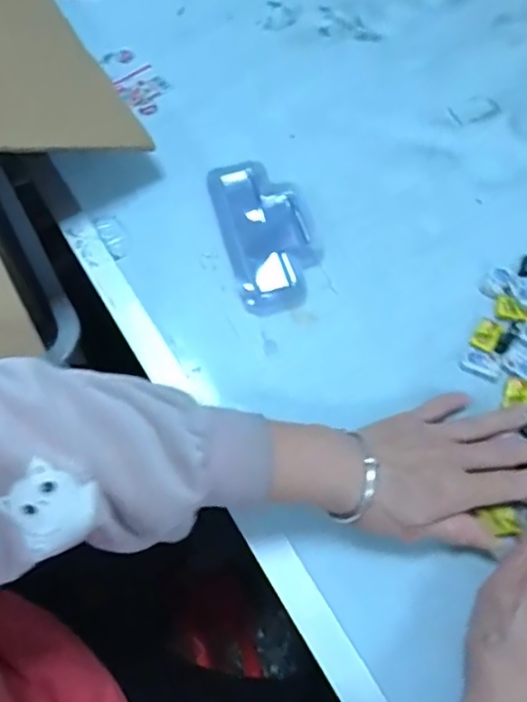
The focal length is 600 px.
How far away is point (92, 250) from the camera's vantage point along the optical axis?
489 millimetres

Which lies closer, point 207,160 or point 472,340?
point 472,340

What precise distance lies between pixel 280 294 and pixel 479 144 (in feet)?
0.799

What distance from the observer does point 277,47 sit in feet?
1.981

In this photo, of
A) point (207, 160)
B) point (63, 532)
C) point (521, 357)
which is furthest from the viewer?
point (207, 160)

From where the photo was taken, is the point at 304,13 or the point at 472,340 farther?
the point at 304,13

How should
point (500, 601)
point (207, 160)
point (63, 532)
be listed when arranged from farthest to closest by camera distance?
point (207, 160), point (500, 601), point (63, 532)

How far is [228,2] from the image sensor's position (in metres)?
0.624

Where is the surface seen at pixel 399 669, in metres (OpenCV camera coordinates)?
(0.085, 0.201, 0.390)

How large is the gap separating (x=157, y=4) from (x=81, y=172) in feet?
0.809

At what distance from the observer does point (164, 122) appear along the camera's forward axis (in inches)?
21.87

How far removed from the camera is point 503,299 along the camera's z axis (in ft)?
1.574

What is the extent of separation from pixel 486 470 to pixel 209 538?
0.890ft

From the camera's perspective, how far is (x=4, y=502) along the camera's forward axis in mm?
273

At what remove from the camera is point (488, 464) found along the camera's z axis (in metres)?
0.411

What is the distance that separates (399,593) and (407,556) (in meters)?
0.023

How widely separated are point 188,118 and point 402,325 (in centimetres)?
28.0

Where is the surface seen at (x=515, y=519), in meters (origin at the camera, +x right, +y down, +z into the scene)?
(0.166, 0.111, 0.410)

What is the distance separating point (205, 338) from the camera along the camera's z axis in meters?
0.467

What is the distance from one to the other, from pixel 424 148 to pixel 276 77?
0.162m

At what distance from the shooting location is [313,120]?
56.1cm

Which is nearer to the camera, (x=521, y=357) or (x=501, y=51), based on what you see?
(x=521, y=357)

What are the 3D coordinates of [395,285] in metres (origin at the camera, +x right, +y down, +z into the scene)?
(0.106, -0.053, 0.490)
